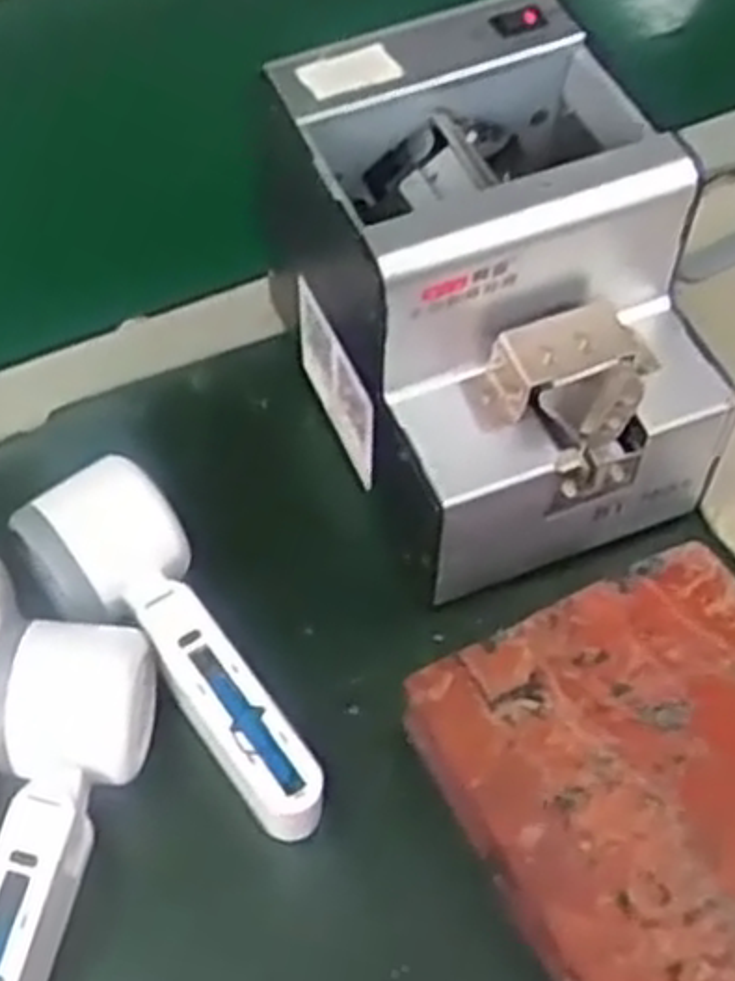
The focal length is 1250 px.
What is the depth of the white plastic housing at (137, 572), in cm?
47.9
